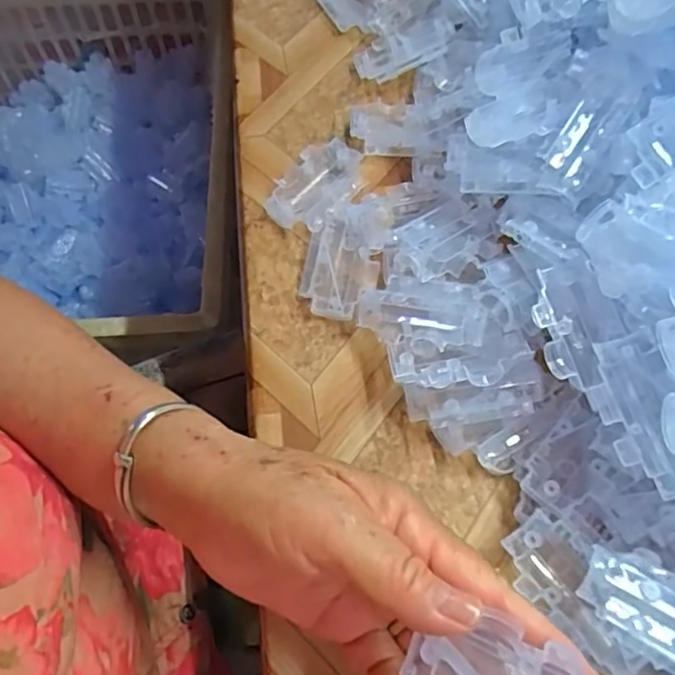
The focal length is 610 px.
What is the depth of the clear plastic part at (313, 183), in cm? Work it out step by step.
Edge pixels: (349, 147), (283, 227)
Physical size ≈ 6.7 cm
Apparent size = √((349 − 283)² + (227 − 147)²) = 104 px
Depth = focal length × physical size ÷ apparent size = 610 × 6.7 ÷ 104 = 39.3 cm
